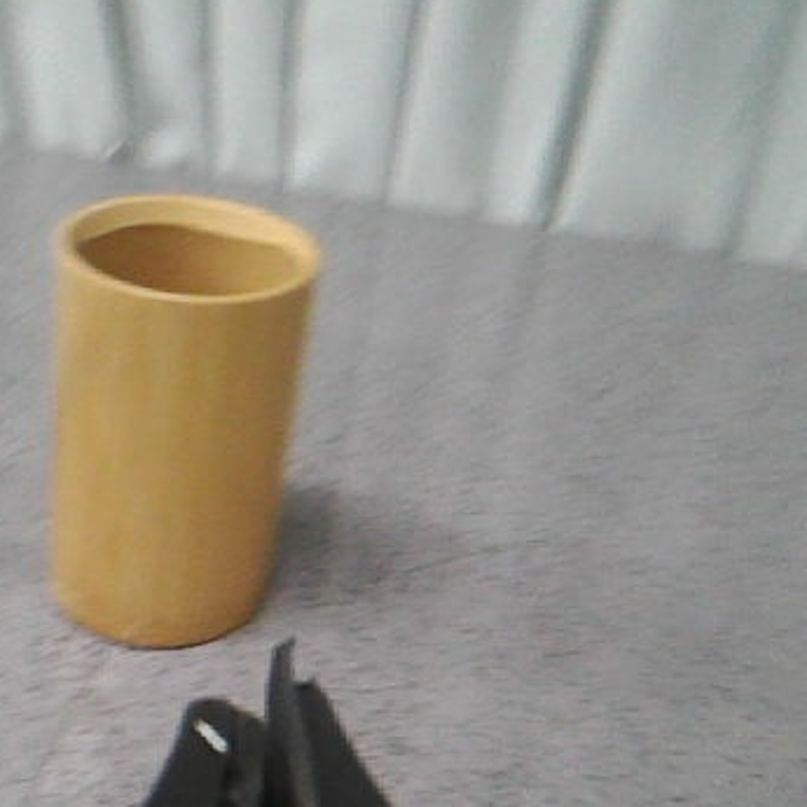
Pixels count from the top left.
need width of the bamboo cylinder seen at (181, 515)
75 millimetres
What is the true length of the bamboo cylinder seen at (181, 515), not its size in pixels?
150 millimetres
